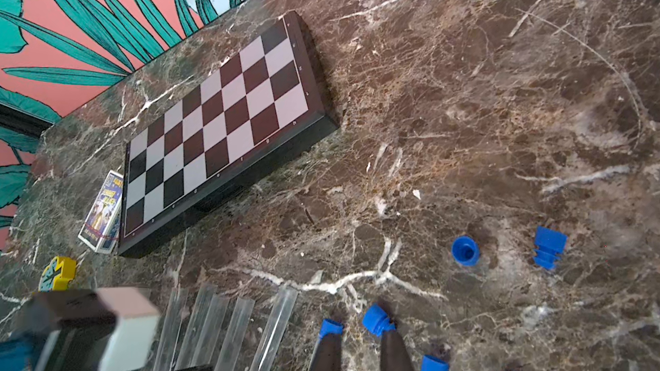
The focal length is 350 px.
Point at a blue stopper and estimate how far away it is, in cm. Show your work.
Pixel: (551, 241)
Edges: (541, 266), (553, 230)
Size in the image = √((553 - 541)² + (266 - 230)²) = 38 px
Actual size ≈ 2.1 cm
Depth = focal length · actual size / size in the image = 350 · 2.1 / 38 = 19.3 cm
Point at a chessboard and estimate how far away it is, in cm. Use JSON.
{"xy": [256, 113], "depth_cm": 34.4}
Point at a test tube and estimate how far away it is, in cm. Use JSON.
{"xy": [266, 351], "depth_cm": 27.9}
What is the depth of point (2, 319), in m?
0.51
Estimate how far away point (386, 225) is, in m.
0.27
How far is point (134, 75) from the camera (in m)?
0.57
